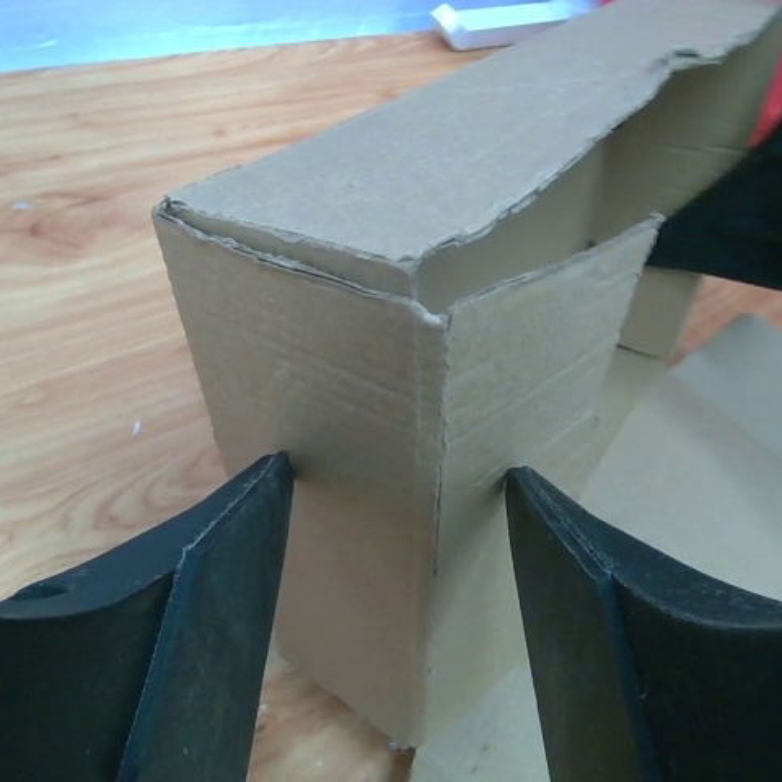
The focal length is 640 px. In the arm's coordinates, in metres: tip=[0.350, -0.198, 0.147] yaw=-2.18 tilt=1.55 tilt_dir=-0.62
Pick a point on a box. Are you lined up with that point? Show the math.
Box: at (406, 289)
Where the gripper would land if lowered straight down: (396, 476)
Offset right in the picture ≈ -0.010 m
Offset up in the picture ≈ -0.002 m
Picture right, in the arm's axes = (cos(yaw), sin(yaw)) = (cos(-2.18), sin(-2.18)) = (-0.572, -0.820)
Picture up, in the arm's axes = (-sin(yaw), cos(yaw)) = (0.820, -0.572)
Move = offset right × picture right + offset up × picture up = -0.010 × (-0.572, -0.820) + (-0.002) × (0.820, -0.572) = (0.004, 0.009) m
Goal = tip + move = (0.350, -0.198) + (0.004, 0.009) = (0.354, -0.189) m
Distance to move = √(0.004² + 0.009²) = 0.010 m
Lined up (within 0.02 m)? 0.010 < 0.02, so yes
